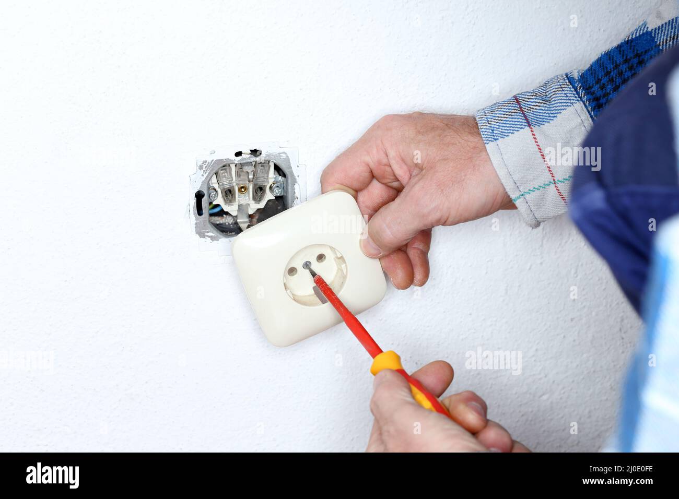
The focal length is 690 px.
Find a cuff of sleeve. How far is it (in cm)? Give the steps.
Location: (536, 146)
Endpoints: (534, 227), (540, 85)
Size in the image = √((540 - 534)² + (227 - 85)²) = 142 px
True size ≈ 8.6 cm
Distance from the camera = focal length · true size / size in the image = 690 · 8.6 / 142 = 41.8 cm
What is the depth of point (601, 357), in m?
0.463
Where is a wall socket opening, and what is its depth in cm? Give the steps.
Location: (244, 188)
Endpoints: (190, 211), (302, 165)
Size in the image = √((302 - 190)² + (211 - 165)²) = 121 px
True size ≈ 7.7 cm
Distance from the camera = focal length · true size / size in the image = 690 · 7.7 / 121 = 43.9 cm
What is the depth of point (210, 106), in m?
0.432
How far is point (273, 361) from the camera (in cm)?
44.6
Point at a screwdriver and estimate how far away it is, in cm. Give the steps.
Location: (374, 348)
Endpoints: (302, 264), (450, 417)
Size in the image = √((450 - 302)² + (417 - 264)²) = 213 px
True size ≈ 12.0 cm
Distance from the camera = focal length · true size / size in the image = 690 · 12.0 / 213 = 38.9 cm
